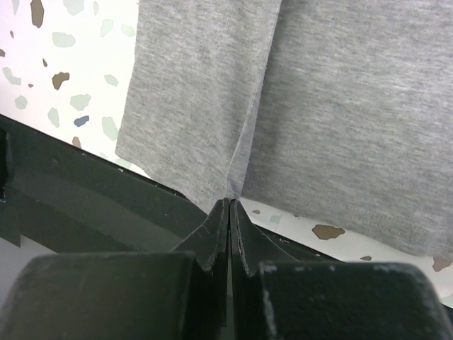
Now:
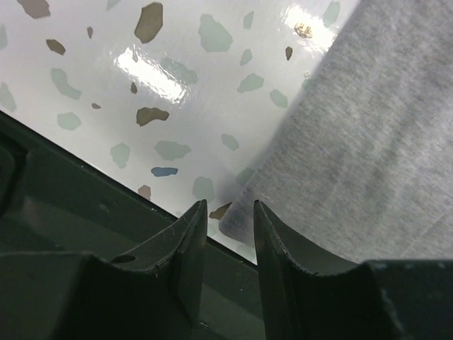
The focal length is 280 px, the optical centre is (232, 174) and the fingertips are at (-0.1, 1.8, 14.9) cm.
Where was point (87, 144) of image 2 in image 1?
[35, 116]
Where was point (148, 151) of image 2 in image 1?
[67, 108]
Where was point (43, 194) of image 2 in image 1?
[22, 162]
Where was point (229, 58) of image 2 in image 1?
[87, 13]
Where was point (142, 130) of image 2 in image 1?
[59, 93]
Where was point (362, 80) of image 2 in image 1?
out of view
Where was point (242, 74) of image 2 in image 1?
[99, 22]
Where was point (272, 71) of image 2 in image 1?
[115, 10]
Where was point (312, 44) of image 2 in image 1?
out of view
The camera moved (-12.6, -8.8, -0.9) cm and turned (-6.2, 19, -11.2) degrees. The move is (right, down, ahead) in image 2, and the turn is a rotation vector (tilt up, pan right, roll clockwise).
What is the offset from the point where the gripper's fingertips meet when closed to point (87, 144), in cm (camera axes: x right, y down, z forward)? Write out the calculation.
Same point in image 1: (35, 116)
Lens distortion: small
Corrected for the turn = (35, 116) rotated by (6.2, -19, 11.2) degrees = (-142, -13)
Shift in x = -142 − 87 = -229 px
Pixels from centre = -142 − 232 = -374 px
Depth = (focal length × move right − pixels from centre × move ahead) / shift = (280 × (-12.6) − (-374) × (-0.9)) / (-229) = (-3528 − 336.6) / (-229) = -3864.6 / (-229) = 16.9 cm
Right of the camera = (x − centre x) × depth / focal length = (87 − 232) × 16.9 / 280 = -8.8 cm
Down from the camera = (y − centre y) × depth / focal length = (144 − 174) × 16.9 / 280 = -1.8 cm
Offset = (right, down, depth) − fingertips = (-8.8, -1.8, 16.9) − (-0.1, 1.8, 14.9) = (-8.7, -3.6, 2.0) cm
Between the fingers? no
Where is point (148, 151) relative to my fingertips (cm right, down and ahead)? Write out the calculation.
Same point in image 1: (67, 108)
Lens distortion: small
Corrected for the turn = (67, 108) rotated by (6.2, -19, 11.2) degrees = (-80, -7)
Shift in x = -80 − 148 = -228 px
Pixels from centre = -80 − 232 = -312 px
Depth = (focal length × move right − pixels from centre × move ahead) / shift = (280 × (-12.6) − (-312) × (-0.9)) / (-228) = (-3528 − 280.8) / (-228) = -3808.8 / (-228) = 16.7 cm
Right of the camera = (x − centre x) × depth / focal length = (148 − 232) × 16.7 / 280 = -5.0 cm
Down from the camera = (y − centre y) × depth / focal length = (151 − 174) × 16.7 / 280 = -1.4 cm
Offset = (right, down, depth) − fingertips = (-5.0, -1.4, 16.7) − (-0.1, 1.8, 14.9) = (-4.9, -3.2, 1.8) cm
Between the fingers? no
